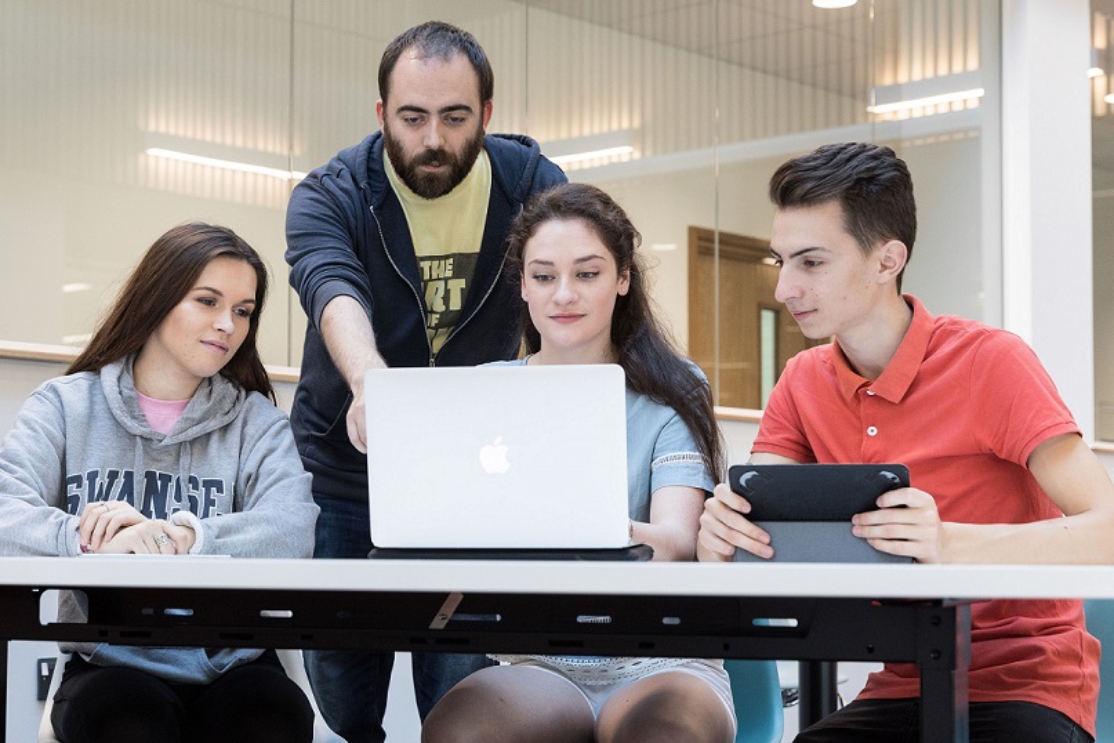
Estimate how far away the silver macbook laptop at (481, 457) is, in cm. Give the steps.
Edge pixels: (365, 452), (627, 452)
True span ≈ 28.1 cm
Span in pixels = 627 - 365 = 262 px
Focal length ≈ 1370 px
Depth = focal length * true span / span in pixels = 1370 * 28.1 / 262 = 146.9 cm
